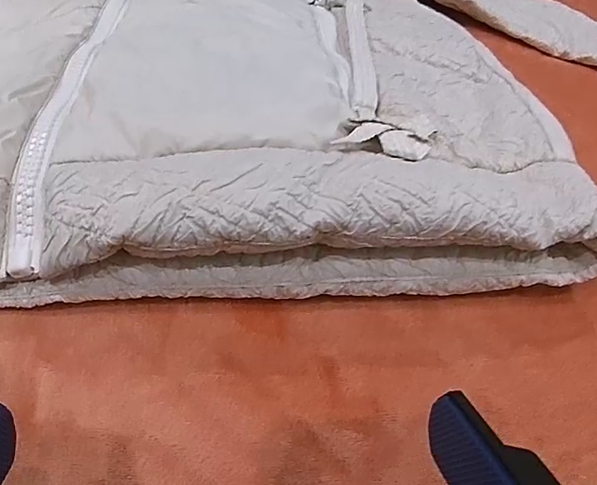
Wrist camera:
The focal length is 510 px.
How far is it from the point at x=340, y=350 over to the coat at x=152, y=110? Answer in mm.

Roughly 123 millimetres in a straight line.

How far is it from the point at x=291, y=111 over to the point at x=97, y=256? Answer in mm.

Roughly 99 millimetres in a straight line.

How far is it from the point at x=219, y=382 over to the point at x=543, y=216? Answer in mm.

Roughly 139 millimetres in a straight line.

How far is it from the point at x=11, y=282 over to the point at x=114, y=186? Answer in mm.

Roughly 60 millimetres in a straight line.

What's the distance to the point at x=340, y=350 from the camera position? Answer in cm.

That's 18.6 centimetres.

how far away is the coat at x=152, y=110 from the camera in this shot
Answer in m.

Around 0.203 metres.

